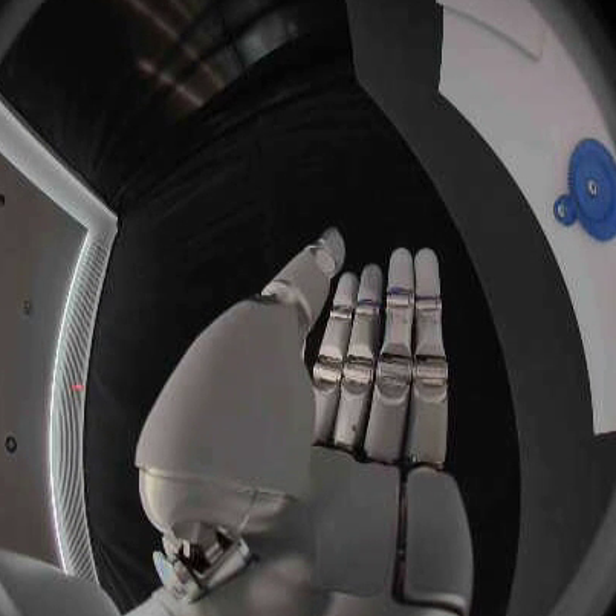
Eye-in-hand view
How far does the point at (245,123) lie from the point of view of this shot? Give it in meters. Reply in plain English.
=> 0.985 m.
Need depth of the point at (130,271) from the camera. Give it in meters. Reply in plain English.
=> Roughly 0.946 m.
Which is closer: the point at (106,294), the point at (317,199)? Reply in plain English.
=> The point at (317,199) is nearer the lens.
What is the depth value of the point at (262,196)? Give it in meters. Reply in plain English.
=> That's 0.833 m.
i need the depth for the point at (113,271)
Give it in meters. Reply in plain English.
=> Estimated at 1.000 m.
